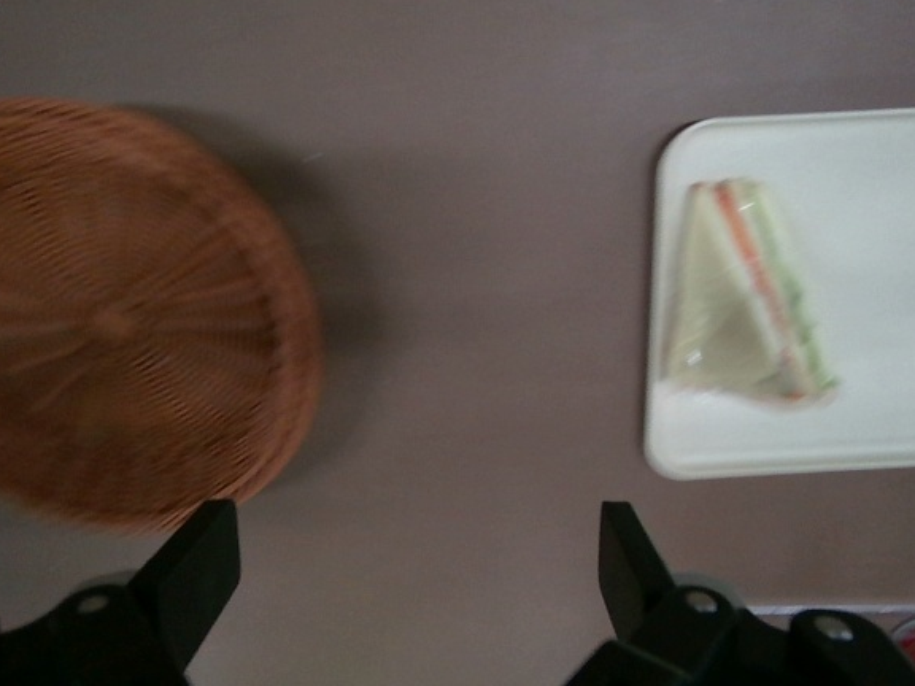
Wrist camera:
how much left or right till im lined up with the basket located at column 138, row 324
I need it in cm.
22 centimeters to the left
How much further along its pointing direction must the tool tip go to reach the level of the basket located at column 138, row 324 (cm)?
roughly 27 centimeters
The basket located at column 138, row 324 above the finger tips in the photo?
yes
